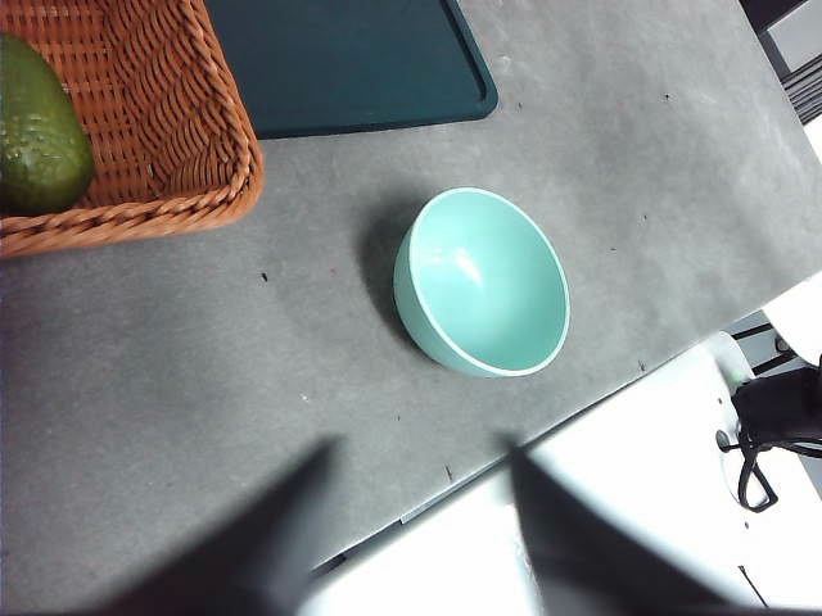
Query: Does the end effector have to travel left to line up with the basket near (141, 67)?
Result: yes
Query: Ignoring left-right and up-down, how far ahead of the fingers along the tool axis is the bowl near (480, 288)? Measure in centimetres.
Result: 28.4 cm
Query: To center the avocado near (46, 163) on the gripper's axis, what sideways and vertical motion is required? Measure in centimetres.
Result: left by 15.0 cm and up by 4.4 cm
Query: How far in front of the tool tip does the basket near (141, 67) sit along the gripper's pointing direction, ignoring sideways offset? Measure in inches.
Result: 8.8 in
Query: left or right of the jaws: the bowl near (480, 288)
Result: right
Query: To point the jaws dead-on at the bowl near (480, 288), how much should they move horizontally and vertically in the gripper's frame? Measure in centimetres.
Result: right by 4.1 cm and down by 5.9 cm
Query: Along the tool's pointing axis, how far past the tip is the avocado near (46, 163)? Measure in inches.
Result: 5.3 in
